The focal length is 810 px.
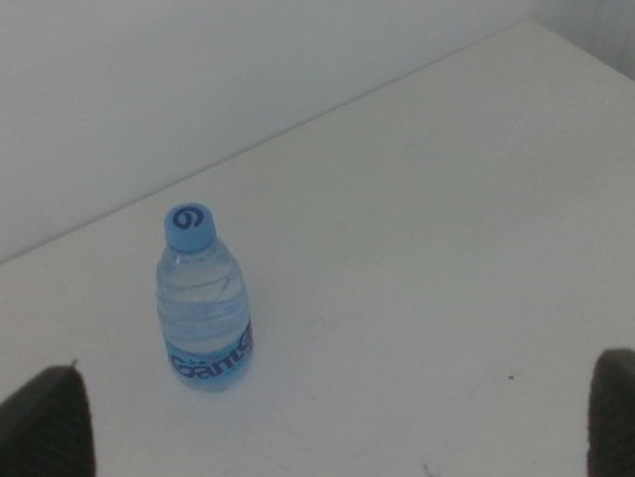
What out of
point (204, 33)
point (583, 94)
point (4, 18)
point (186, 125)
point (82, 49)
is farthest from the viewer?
point (583, 94)

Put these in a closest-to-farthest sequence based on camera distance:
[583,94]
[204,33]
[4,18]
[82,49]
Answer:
[4,18] → [82,49] → [204,33] → [583,94]

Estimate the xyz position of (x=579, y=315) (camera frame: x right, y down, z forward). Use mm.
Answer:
(210, 61, 656)

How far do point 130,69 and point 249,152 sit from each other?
16.7 centimetres

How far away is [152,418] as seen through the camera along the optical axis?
2.010 feet

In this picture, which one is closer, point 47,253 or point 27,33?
point 27,33

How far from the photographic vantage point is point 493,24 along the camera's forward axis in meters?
0.908

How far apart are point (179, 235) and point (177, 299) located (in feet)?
0.159

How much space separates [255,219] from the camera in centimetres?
73.8

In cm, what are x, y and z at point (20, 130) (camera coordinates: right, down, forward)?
(-23.2, -8.4, 64.0)

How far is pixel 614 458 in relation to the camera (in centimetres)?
11.0

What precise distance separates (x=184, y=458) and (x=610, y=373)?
51.7cm

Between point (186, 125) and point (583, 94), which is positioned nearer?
point (186, 125)

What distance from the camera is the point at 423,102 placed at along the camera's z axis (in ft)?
2.735

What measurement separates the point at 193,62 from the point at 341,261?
212 mm

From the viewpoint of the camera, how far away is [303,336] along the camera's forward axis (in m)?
0.654

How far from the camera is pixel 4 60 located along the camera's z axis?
59.3 cm

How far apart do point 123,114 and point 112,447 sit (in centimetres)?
27.1

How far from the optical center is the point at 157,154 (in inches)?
29.18

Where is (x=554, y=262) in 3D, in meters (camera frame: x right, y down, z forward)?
(0.201, 0.021, 0.691)

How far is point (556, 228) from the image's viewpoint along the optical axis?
717 mm

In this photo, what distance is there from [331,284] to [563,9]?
1.674 ft

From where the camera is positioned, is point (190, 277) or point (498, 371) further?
point (498, 371)
